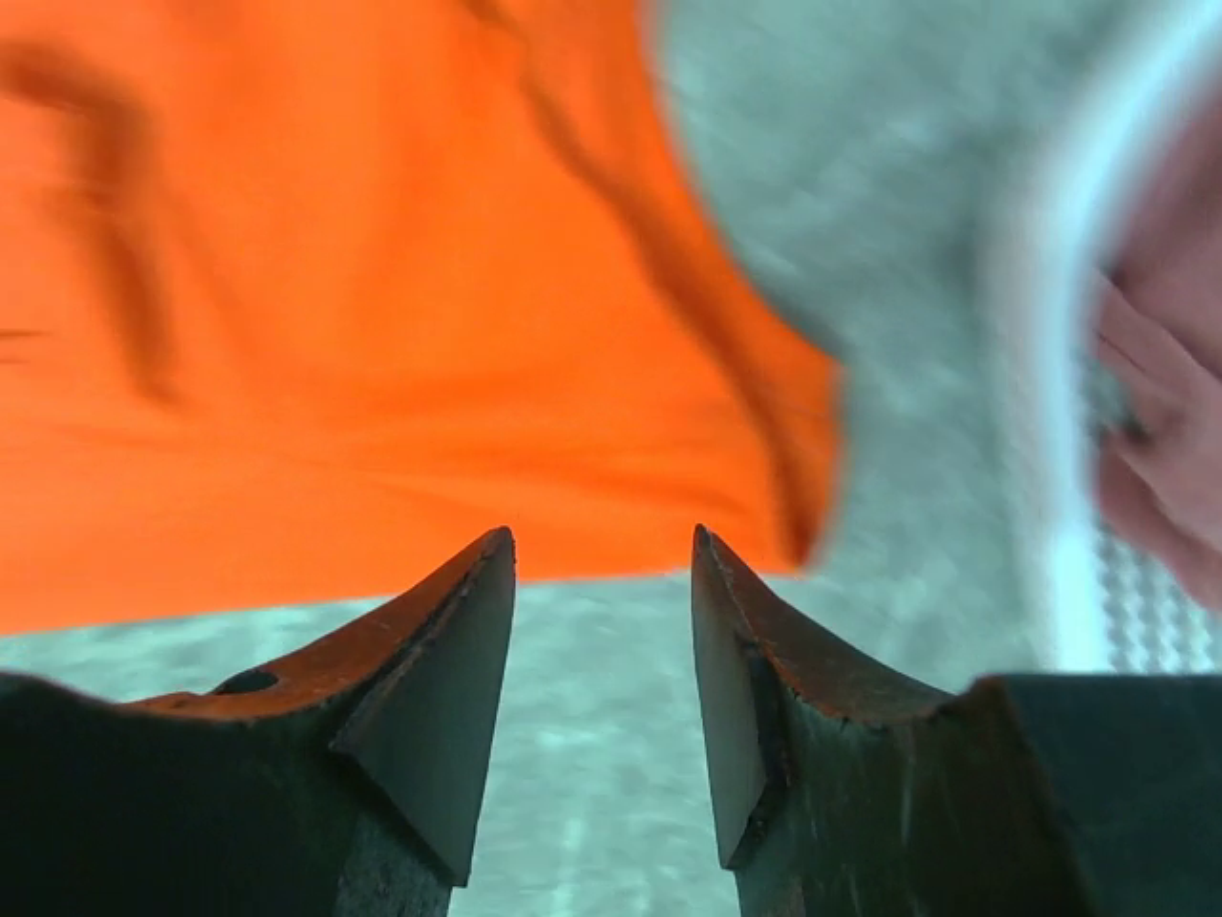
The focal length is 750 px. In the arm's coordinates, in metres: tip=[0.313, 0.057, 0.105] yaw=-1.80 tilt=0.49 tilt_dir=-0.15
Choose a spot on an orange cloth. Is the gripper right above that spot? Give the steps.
Orange cloth: pixel (371, 285)
Where the gripper would land: (625, 398)
Gap right in the image ≈ -0.076 m
Gap up in the image ≈ 0.036 m
Image right, in the arm's axes = (cos(yaw), sin(yaw)) = (cos(-1.80), sin(-1.80)) = (-0.227, -0.974)
Image up, in the arm's axes = (-sin(yaw), cos(yaw)) = (0.974, -0.227)
Move = gap right × image right + gap up × image up = -0.076 × (-0.227, -0.974) + 0.036 × (0.974, -0.227) = (0.052, 0.066) m
New position = tip + move = (0.313, 0.057) + (0.052, 0.066) = (0.365, 0.123) m
Length of the move = √(0.052² + 0.066²) = 0.084 m
Lined up (within 0.02 m)? 0.084 ≥ 0.02, so no
